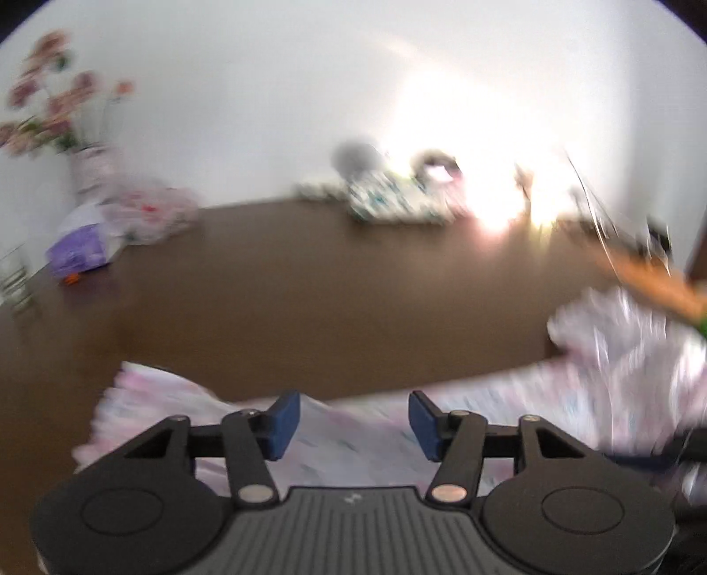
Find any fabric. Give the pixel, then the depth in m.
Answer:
(345, 438), 0.159 metres
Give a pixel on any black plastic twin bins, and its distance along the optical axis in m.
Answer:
Not in this picture
